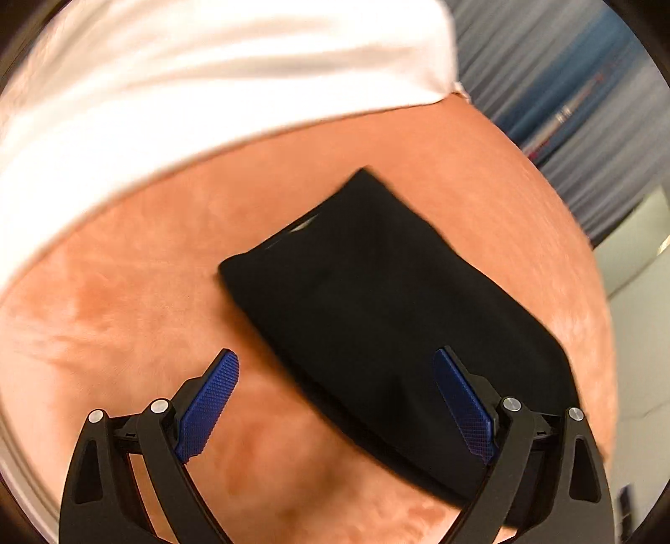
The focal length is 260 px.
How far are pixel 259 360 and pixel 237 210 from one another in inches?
4.23

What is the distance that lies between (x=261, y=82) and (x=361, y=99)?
0.15 meters

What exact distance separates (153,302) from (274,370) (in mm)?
82

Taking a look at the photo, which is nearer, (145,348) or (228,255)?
(145,348)

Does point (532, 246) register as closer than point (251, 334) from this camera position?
No

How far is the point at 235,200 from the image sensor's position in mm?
179

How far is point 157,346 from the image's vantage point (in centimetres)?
11.5

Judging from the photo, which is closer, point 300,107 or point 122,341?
point 122,341

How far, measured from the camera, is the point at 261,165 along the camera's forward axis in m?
0.20

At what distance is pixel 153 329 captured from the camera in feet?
0.39

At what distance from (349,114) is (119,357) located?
376 millimetres

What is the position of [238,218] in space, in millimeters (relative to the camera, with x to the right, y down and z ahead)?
(-69, -45, 173)

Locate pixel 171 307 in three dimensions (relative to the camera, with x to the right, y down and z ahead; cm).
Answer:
(-9.4, 1.5, 12.8)

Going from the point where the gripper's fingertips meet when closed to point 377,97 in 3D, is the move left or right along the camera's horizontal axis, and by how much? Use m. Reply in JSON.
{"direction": "right", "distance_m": 0.066}

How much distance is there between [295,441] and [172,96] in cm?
34.2

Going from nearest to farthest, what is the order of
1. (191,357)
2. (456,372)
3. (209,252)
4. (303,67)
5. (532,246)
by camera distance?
(456,372)
(191,357)
(209,252)
(303,67)
(532,246)

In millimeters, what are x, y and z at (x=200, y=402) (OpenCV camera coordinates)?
(-47, 42, 75)

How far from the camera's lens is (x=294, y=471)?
114mm

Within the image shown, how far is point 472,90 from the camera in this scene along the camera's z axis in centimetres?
134.7

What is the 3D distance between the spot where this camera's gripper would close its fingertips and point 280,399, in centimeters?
4.3

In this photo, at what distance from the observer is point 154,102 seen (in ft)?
0.59

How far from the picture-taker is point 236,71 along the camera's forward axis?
21.7 centimetres

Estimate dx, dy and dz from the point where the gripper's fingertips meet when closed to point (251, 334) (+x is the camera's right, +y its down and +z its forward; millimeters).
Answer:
(-48, -4, 13)

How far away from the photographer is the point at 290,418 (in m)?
0.13

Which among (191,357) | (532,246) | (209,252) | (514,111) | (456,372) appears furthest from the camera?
(514,111)

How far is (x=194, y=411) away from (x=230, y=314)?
0.259 feet

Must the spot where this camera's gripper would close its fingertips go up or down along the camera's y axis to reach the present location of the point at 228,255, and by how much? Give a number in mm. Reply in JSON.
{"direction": "up", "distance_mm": 51}
